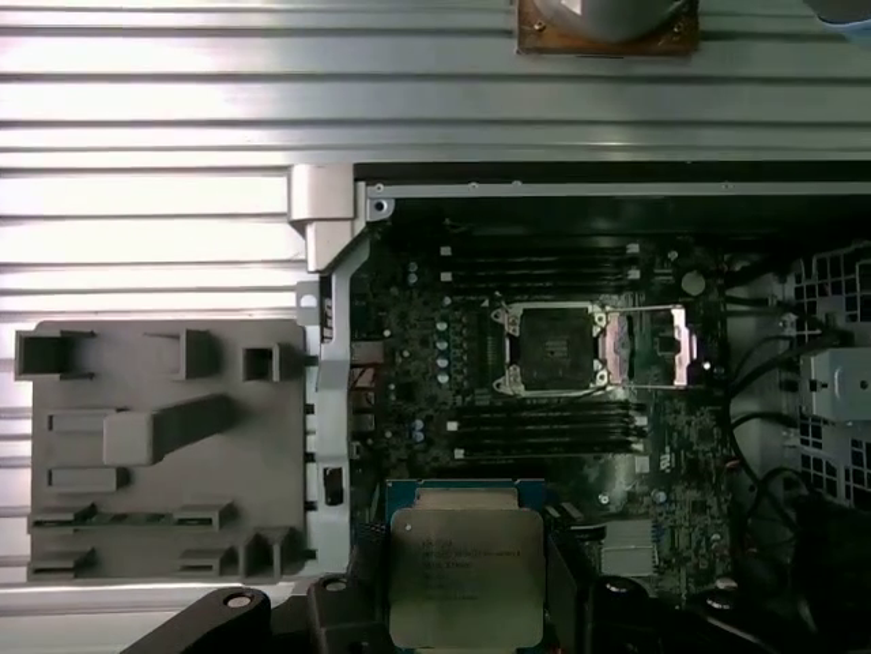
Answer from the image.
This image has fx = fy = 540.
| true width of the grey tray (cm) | 21.9 |
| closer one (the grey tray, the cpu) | cpu |
